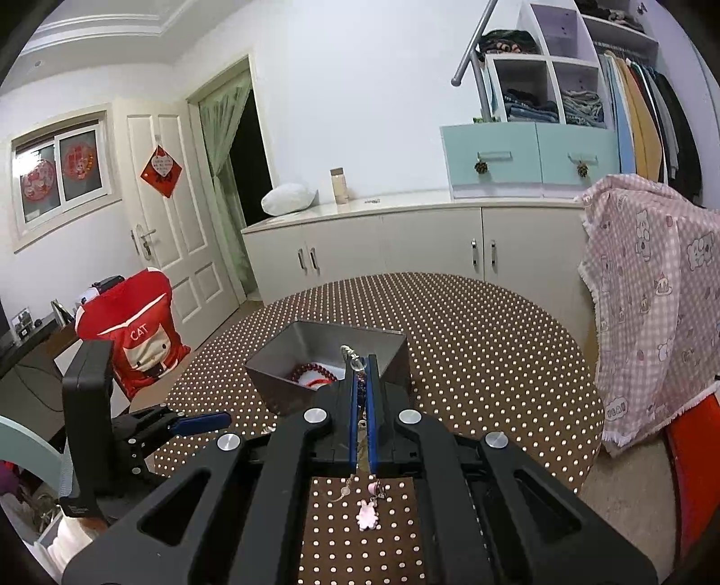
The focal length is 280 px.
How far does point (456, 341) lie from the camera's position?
1.091 feet

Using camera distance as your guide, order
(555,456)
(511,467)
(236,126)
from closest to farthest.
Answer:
(511,467) < (555,456) < (236,126)

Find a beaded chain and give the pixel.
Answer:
(357, 363)

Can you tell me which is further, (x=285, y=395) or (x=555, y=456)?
(x=285, y=395)

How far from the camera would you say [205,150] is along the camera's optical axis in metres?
1.925

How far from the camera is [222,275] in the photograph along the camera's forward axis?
220.0cm

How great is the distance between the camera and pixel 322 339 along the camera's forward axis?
31.8 cm

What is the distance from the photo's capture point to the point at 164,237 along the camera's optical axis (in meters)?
1.585

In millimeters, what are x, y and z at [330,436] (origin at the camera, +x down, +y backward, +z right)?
(42, -75, -8)

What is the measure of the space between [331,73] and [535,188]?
123.1 cm

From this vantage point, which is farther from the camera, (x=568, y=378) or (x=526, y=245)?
(x=526, y=245)

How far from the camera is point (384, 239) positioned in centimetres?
106.8

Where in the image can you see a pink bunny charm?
[367,515]

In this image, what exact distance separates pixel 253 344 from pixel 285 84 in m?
1.675

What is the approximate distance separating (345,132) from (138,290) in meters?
1.282

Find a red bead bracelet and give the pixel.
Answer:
(311,375)

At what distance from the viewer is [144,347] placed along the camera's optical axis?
2.599 feet

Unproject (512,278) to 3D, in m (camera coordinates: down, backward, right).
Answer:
(-0.056, -0.925, 0.571)

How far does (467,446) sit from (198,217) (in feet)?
7.798

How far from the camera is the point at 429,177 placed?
129.7 centimetres
